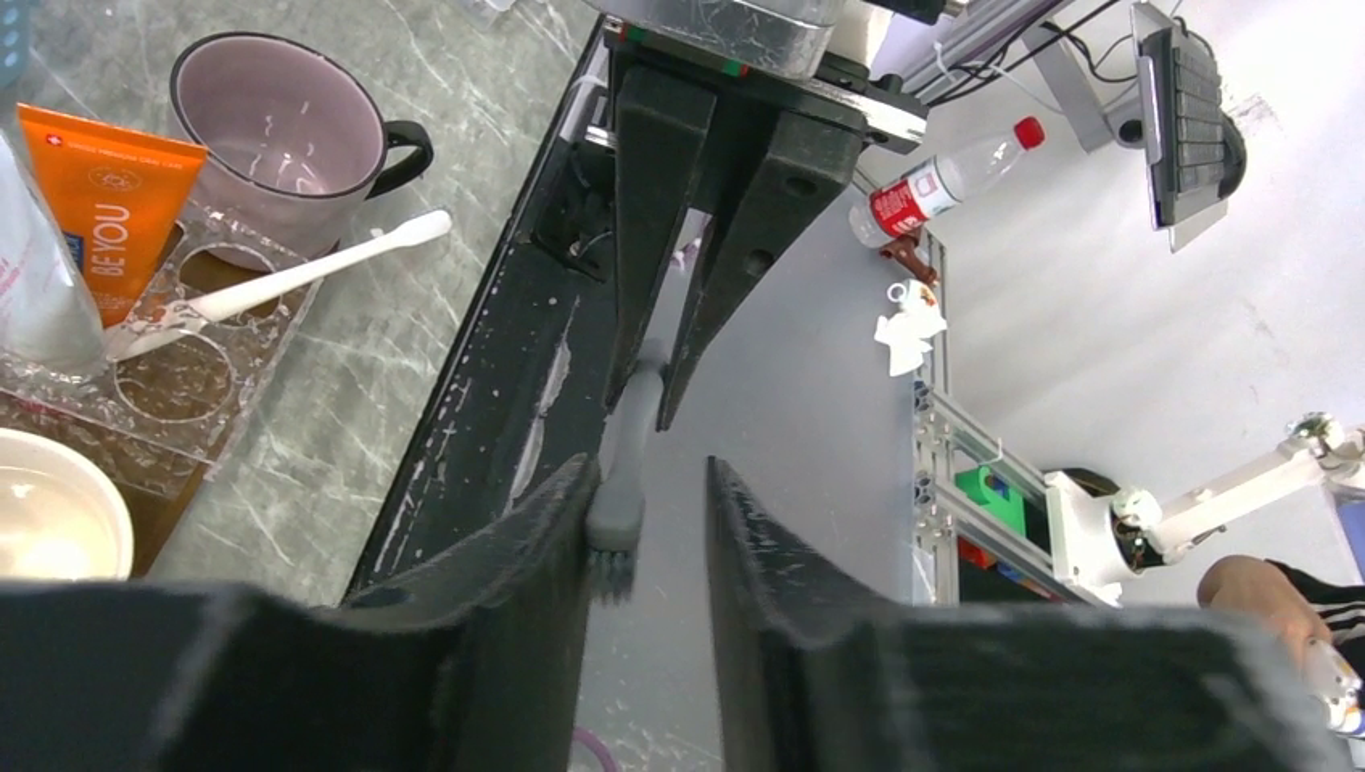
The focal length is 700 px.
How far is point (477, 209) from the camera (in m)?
0.514
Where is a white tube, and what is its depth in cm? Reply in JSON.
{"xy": [49, 317], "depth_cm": 21.2}
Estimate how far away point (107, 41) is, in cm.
38.9
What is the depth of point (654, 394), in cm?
22.4
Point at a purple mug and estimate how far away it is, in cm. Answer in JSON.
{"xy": [287, 121], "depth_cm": 36.8}
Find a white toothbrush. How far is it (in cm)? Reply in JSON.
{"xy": [134, 336], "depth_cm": 26.2}
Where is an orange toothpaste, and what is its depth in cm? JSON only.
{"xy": [116, 172], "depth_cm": 22.7}
